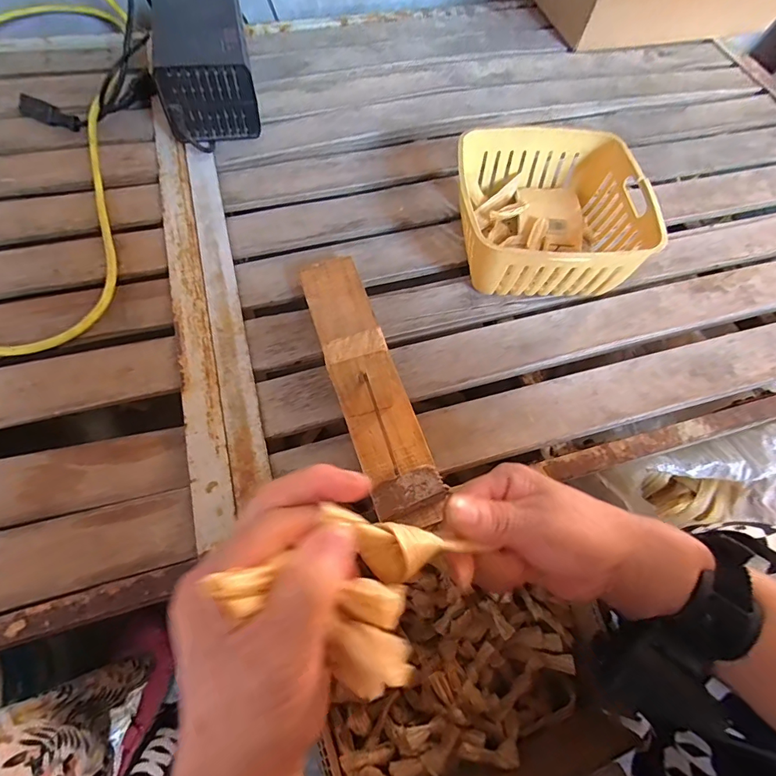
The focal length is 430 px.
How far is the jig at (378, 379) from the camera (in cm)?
35.7
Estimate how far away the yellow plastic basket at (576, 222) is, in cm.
45.6
